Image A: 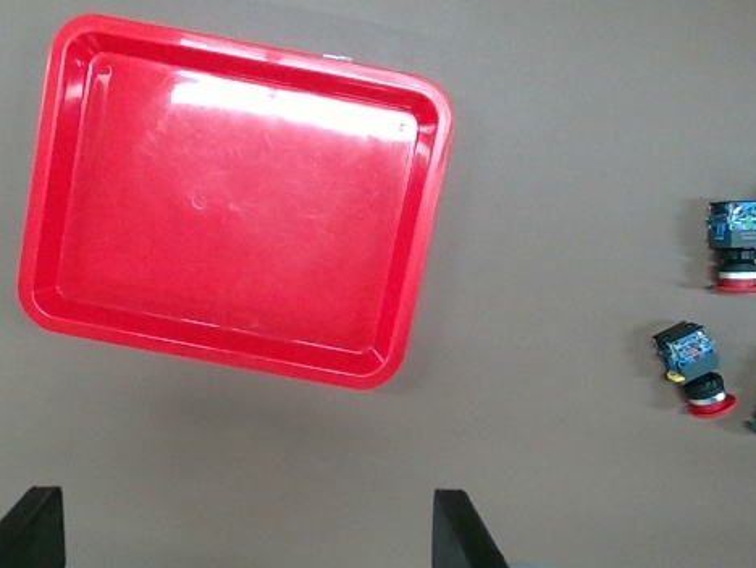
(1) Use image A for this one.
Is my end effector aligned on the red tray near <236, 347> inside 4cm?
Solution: no
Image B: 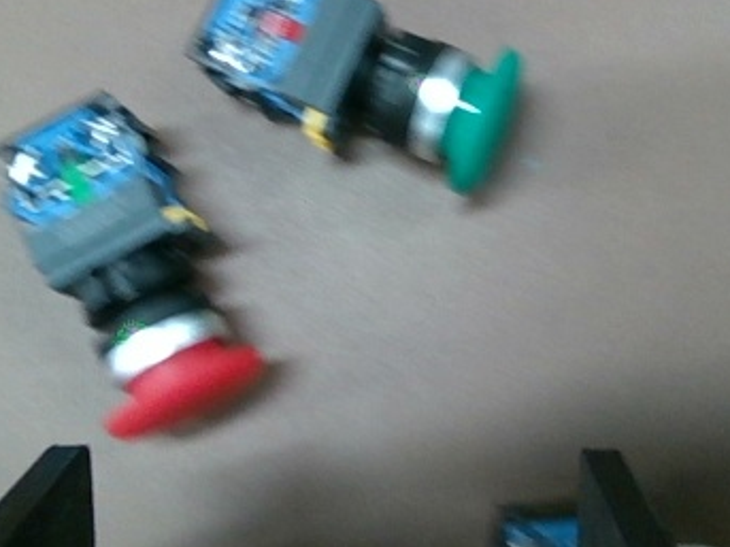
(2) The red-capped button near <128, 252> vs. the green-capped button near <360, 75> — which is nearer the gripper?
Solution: The red-capped button is nearer.
